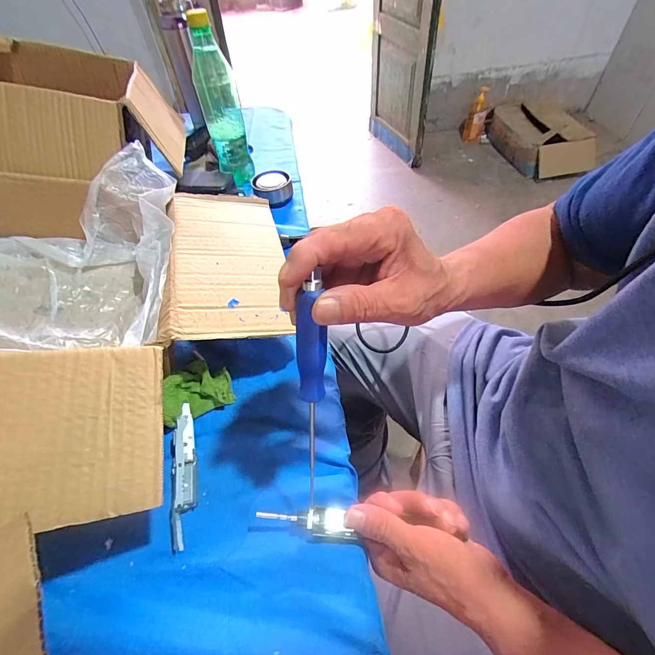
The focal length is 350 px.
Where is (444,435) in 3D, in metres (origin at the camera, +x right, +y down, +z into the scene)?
(0.142, 0.130, 0.420)

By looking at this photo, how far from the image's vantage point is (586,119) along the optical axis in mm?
1898

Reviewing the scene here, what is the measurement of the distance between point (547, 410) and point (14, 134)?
646 mm

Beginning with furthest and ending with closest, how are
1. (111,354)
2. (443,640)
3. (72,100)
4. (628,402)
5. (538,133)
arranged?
1. (538,133)
2. (72,100)
3. (443,640)
4. (111,354)
5. (628,402)

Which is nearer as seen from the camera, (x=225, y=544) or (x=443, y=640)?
(x=225, y=544)

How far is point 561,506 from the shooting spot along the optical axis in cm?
28.2

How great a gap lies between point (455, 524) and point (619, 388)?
157 millimetres

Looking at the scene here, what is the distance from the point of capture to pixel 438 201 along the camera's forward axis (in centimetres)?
162.2

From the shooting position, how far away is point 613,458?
25.6 centimetres

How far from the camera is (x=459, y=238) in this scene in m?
1.402

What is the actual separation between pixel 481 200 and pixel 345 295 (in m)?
1.643

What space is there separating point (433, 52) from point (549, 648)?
6.279ft

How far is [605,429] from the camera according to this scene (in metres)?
0.260

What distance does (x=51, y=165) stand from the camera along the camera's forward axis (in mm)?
423

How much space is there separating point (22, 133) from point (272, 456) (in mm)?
467

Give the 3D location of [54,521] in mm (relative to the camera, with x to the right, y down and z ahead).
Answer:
(-176, 125, 224)

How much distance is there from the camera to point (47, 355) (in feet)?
0.870

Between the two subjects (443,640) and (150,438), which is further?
(443,640)

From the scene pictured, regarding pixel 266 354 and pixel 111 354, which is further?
pixel 266 354

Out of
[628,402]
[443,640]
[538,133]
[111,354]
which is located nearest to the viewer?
[628,402]

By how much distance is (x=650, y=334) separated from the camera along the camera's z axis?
217 millimetres

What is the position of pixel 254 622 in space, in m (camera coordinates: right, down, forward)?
(-0.053, 0.212, 0.251)
